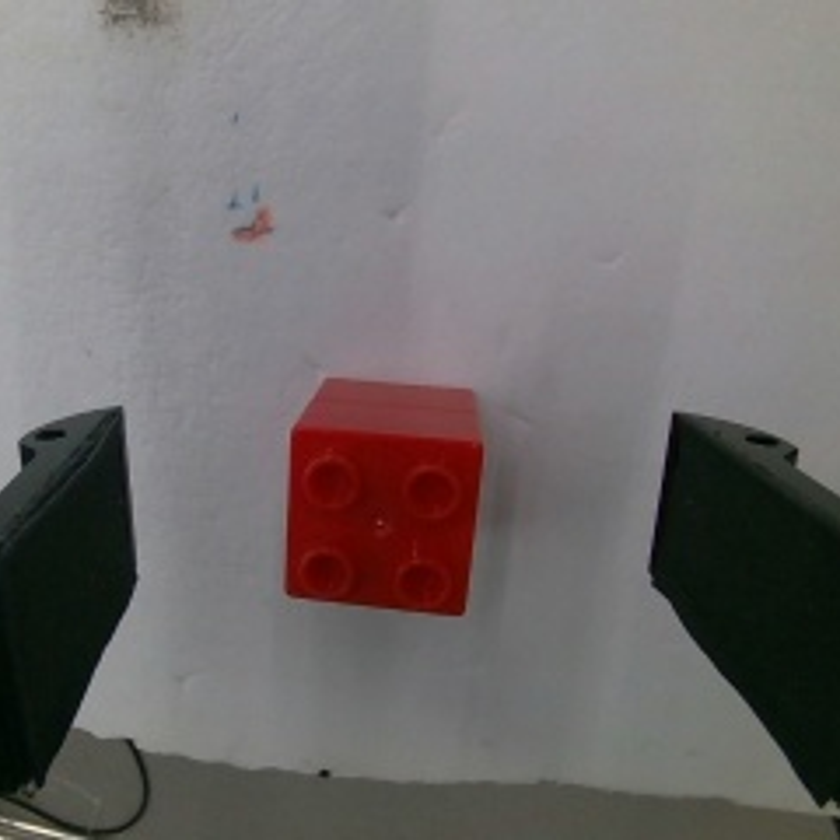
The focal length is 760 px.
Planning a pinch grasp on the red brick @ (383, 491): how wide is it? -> I'd put it at 2.9 cm.
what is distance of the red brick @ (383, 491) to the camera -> About 11.8 cm.
